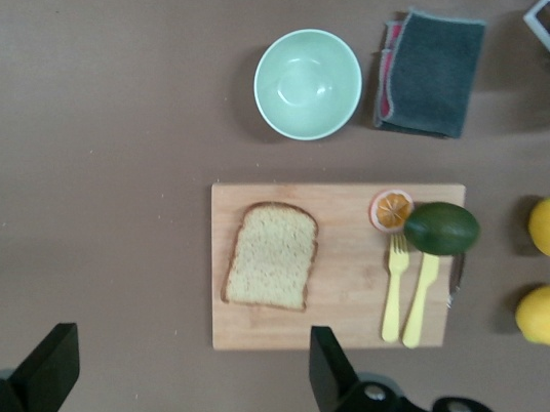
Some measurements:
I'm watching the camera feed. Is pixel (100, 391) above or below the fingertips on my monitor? below
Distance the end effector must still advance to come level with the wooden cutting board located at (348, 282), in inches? 14.3 in
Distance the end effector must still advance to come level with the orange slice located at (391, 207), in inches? 13.6 in
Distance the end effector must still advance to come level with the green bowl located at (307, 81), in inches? 13.0 in
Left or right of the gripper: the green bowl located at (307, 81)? right
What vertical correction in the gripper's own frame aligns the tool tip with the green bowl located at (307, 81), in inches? up: 6.1 in
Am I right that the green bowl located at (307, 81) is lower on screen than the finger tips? no
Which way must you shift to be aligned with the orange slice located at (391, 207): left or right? right
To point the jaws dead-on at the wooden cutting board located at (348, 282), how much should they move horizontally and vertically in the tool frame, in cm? right: 18.3 cm and down: 10.7 cm
